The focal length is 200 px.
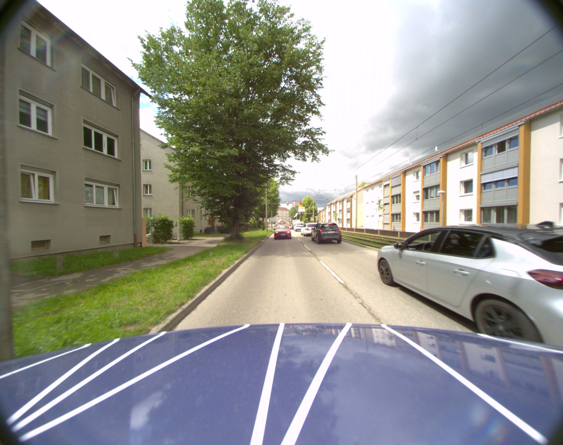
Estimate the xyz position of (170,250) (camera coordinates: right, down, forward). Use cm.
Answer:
(-652, 152, 1152)

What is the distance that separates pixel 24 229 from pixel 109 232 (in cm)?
305

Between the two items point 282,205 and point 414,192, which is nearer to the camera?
point 414,192

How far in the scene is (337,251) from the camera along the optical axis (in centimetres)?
1181

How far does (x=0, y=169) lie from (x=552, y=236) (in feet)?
87.0

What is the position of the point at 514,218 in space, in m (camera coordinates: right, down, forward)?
(18.04, -0.46, 15.41)

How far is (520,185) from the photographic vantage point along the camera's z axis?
13.4m

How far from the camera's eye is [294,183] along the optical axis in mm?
17680

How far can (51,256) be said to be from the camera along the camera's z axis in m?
7.57

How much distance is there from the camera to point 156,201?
21.1 metres

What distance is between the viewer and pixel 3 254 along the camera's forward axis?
6361 mm

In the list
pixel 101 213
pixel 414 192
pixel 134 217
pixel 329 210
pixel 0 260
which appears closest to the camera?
pixel 0 260

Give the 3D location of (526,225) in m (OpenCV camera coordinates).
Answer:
(16.52, 0.04, 13.41)

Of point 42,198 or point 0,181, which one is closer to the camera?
point 0,181

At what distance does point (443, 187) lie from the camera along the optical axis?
2000cm

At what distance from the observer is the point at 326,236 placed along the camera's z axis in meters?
13.5

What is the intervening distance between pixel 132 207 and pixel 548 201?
991 inches

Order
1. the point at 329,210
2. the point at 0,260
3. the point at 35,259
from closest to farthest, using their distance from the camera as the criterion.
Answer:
the point at 0,260 < the point at 35,259 < the point at 329,210

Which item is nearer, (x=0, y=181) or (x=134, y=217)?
(x=0, y=181)

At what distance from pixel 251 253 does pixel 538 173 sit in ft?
62.6

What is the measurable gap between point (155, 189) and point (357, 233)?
26891 millimetres

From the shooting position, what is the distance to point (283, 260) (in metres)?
9.45

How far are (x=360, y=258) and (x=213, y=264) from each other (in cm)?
655
